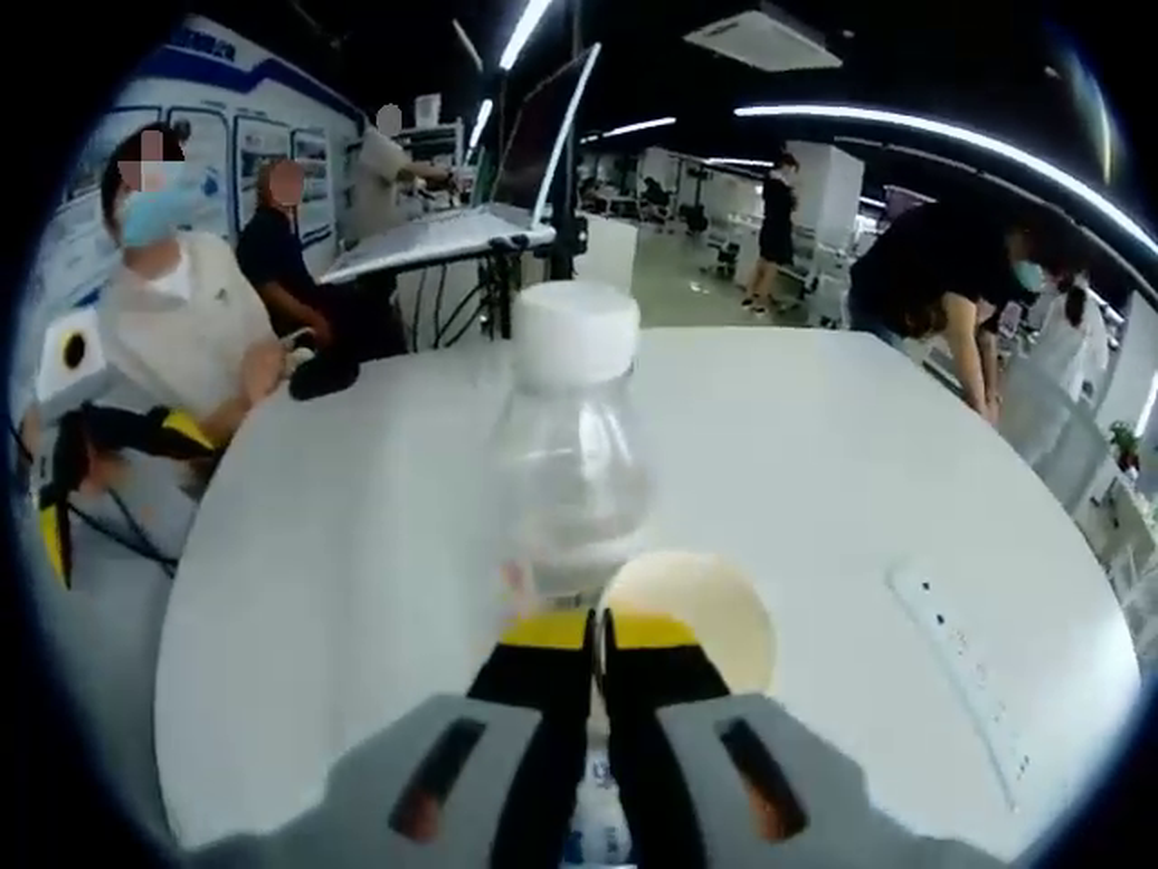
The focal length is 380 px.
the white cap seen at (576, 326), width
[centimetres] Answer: 3 centimetres
